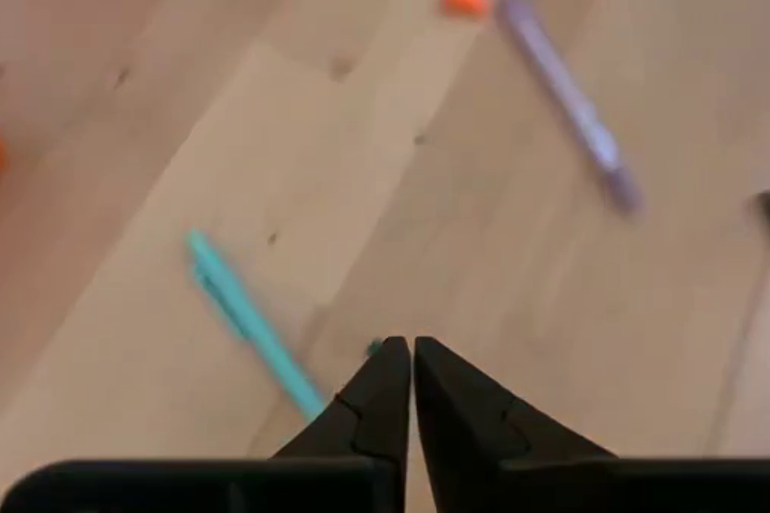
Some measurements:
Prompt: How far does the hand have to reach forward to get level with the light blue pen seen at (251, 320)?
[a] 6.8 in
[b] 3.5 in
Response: b

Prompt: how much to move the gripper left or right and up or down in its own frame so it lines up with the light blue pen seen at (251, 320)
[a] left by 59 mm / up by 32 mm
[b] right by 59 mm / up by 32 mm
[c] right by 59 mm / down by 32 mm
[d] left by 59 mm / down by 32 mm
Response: d

